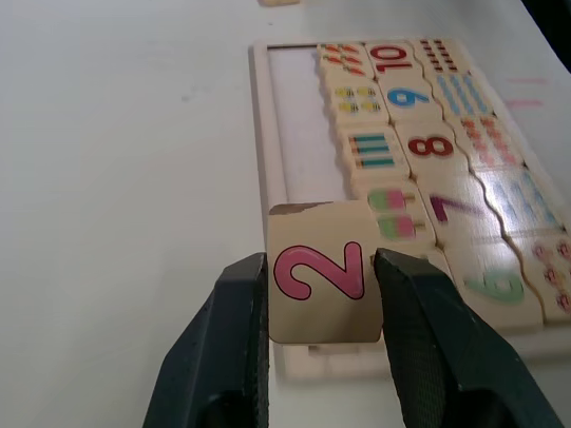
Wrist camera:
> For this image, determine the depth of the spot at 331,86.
22.8 centimeters
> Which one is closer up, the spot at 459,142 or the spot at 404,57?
The spot at 459,142
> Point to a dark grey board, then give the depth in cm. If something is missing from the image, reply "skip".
skip
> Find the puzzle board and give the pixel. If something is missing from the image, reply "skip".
441,190
